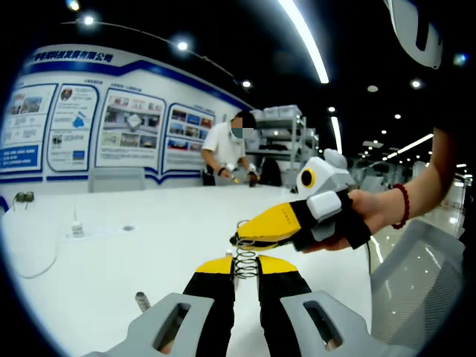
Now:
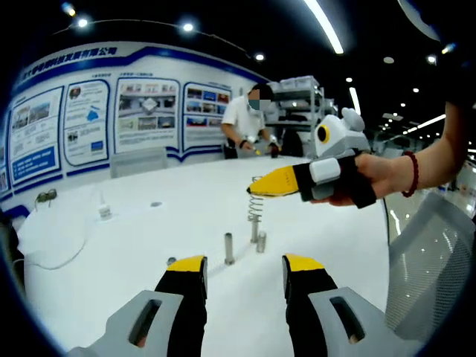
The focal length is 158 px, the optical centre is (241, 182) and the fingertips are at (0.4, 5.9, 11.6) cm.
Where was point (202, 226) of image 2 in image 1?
[176, 257]
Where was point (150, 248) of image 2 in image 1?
[121, 276]
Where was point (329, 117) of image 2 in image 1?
[314, 159]
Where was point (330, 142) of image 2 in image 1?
[317, 184]
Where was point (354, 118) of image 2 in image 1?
[337, 158]
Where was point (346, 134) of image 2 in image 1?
[334, 172]
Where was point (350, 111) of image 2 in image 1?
[333, 152]
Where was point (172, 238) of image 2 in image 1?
[145, 267]
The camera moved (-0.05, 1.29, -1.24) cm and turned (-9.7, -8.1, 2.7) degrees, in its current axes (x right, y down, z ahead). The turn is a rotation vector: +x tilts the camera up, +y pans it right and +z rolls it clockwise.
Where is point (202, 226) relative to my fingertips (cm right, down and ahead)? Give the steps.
Same point in image 1: (176, 257)
Lens distortion: too large to triangulate
Estimated depth ~ 34.9 cm
Right of the camera ~ -9.0 cm
Down from the camera ~ 10.2 cm
From the fingertips = (right, down, depth) - fingertips = (-9.0, 10.2, 34.9) - (0.4, 5.9, 11.6) = (-9.4, 4.3, 23.3) cm
Is that point where the fingertips would close? no
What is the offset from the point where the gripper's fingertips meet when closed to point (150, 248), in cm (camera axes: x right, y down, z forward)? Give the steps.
Same point in image 1: (121, 276)
Lens distortion: too large to triangulate
Estimated depth ~ 25.0 cm
Right of the camera ~ -17.7 cm
Down from the camera ~ 12.9 cm
From the fingertips = (right, down, depth) - fingertips = (-17.7, 12.9, 25.0) - (0.4, 5.9, 11.6) = (-18.1, 7.0, 13.4) cm
Is that point where the fingertips would close? no
